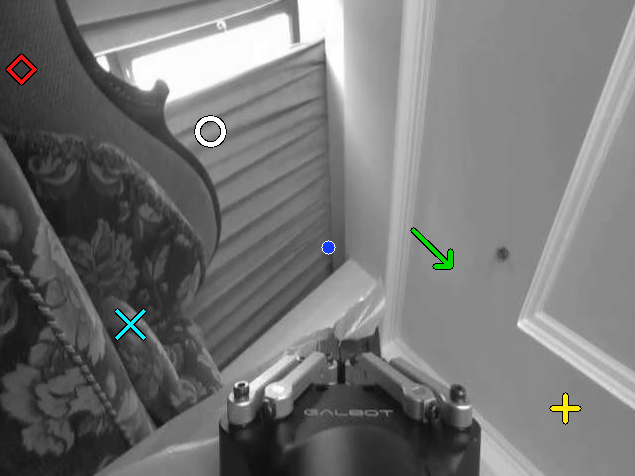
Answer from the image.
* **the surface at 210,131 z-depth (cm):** 227
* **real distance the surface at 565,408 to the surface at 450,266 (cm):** 104
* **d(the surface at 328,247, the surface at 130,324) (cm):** 270
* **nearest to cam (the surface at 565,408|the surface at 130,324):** surface at 130,324
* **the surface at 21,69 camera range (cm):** 102
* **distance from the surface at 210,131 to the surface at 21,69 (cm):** 128
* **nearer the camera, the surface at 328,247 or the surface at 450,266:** surface at 450,266
